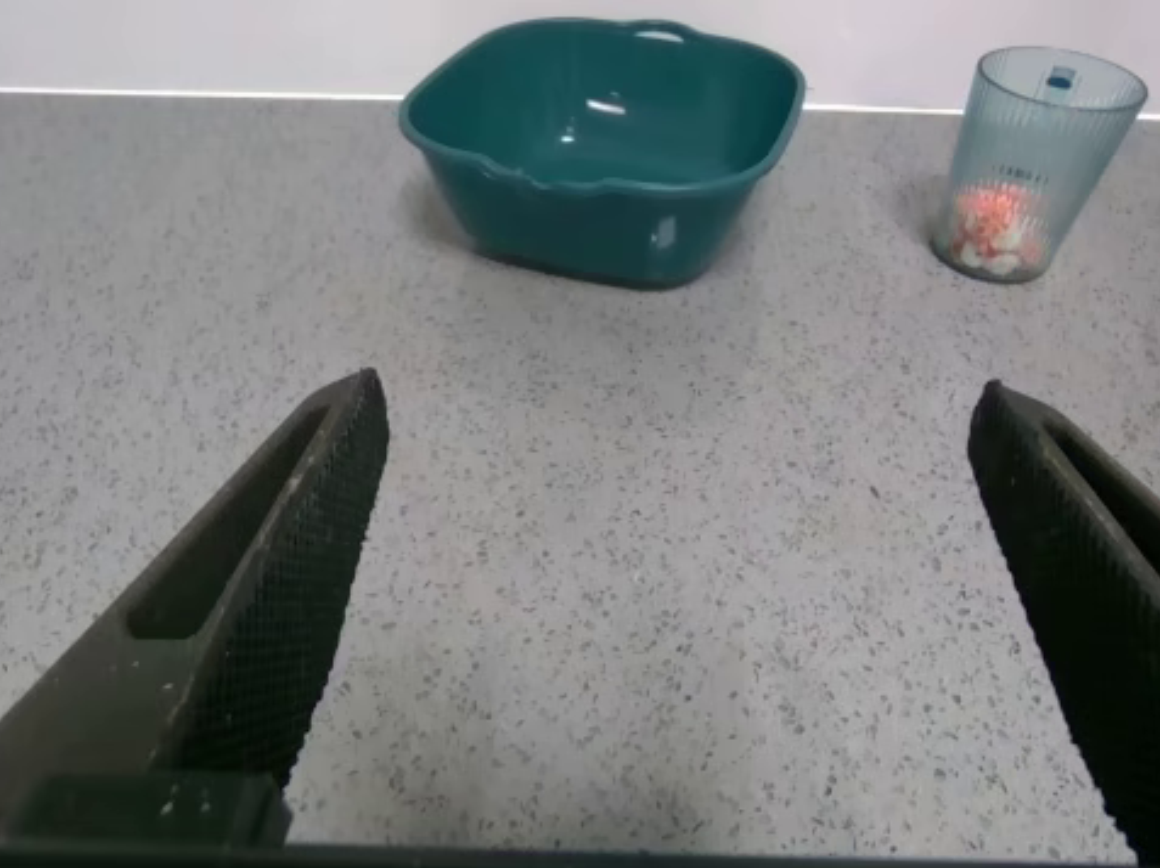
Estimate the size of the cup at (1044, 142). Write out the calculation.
Real size ≈ 12.7 cm
Opposite edges: (1006, 281), (1070, 52)
Apparent size = sqrt((1070 - 1006)^2 + (281 - 52)^2) = 238 px
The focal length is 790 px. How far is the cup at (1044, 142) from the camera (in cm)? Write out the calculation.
Distance = focal length * real size / apparent size = 790 * 12.7 / 238 = 42.2 cm
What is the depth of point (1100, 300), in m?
0.45
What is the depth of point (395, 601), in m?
0.30
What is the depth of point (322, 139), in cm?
57.2
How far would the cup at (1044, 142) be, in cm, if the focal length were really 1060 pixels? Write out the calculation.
Distance = focal length * real size / apparent size = 1060 * 12.7 / 238 = 56.6 cm
